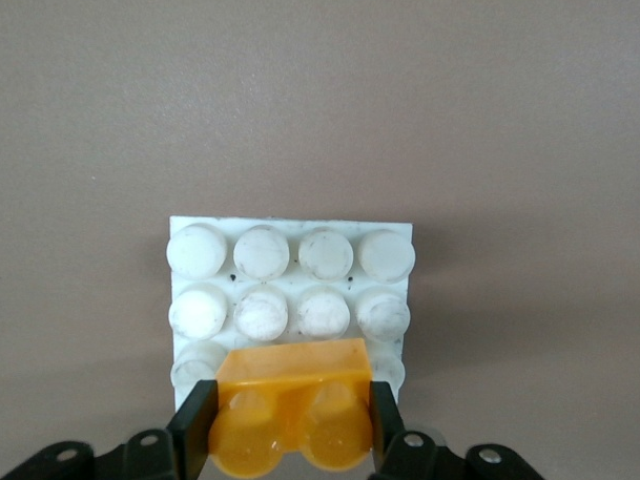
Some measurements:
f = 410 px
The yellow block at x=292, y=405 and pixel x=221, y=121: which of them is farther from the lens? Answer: pixel x=221, y=121
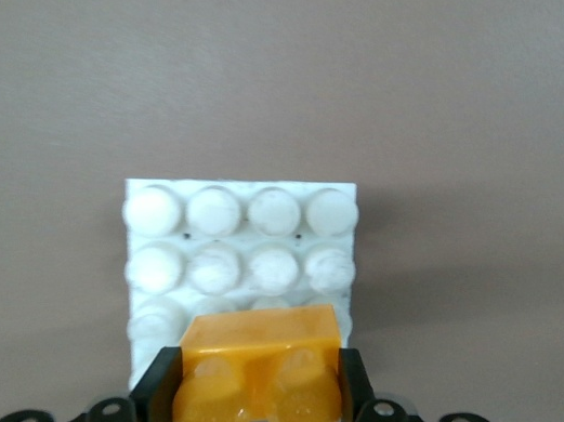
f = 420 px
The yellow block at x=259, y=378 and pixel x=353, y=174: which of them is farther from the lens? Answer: pixel x=353, y=174
